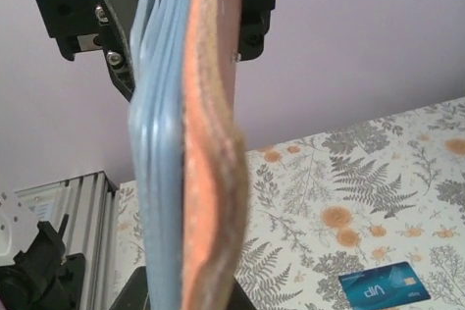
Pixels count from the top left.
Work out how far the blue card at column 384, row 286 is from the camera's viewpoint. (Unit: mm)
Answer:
approx. 487mm
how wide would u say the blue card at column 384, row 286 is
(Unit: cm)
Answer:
approx. 4.8cm
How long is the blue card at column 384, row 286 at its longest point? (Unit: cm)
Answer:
approx. 8.4cm
